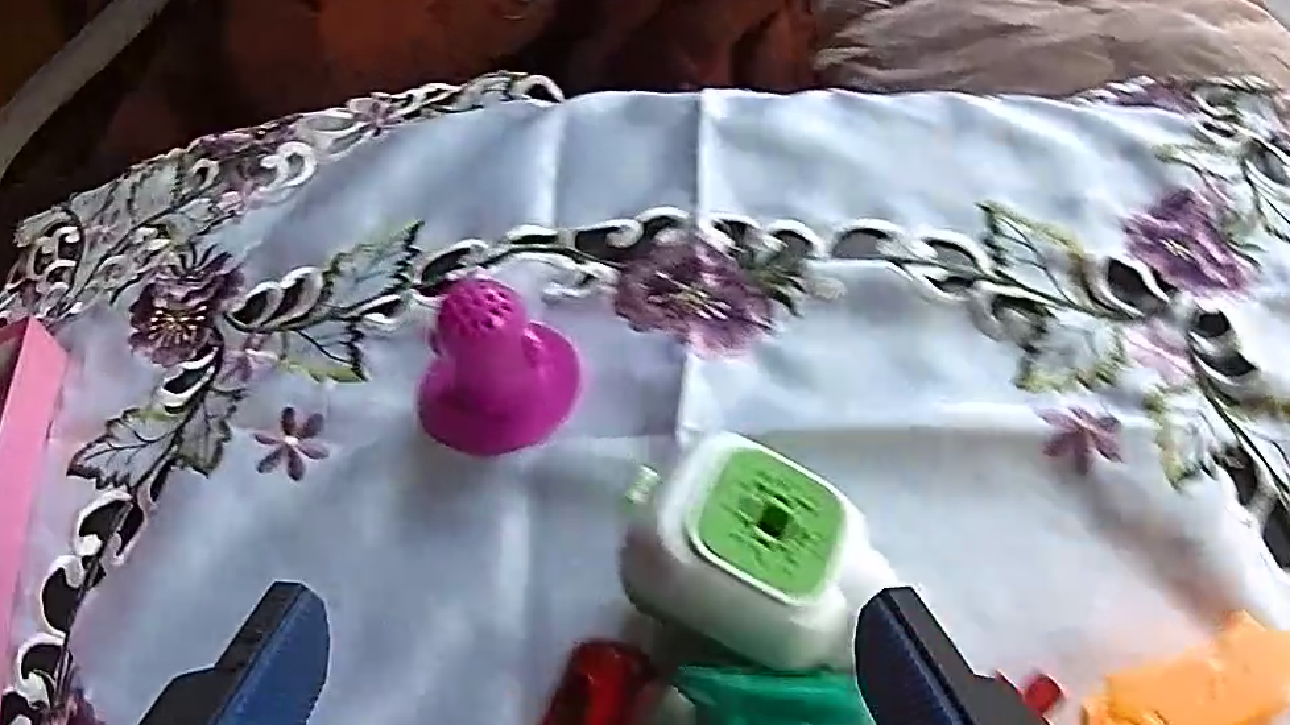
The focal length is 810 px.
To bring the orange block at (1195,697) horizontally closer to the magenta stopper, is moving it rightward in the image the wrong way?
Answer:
Yes.
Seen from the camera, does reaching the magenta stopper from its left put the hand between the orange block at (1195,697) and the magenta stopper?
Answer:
No.
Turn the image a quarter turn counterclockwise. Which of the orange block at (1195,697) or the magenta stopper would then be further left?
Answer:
The magenta stopper.
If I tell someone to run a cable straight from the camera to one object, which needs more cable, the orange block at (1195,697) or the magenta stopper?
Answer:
The magenta stopper.
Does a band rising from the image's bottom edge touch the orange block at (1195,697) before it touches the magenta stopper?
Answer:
Yes.
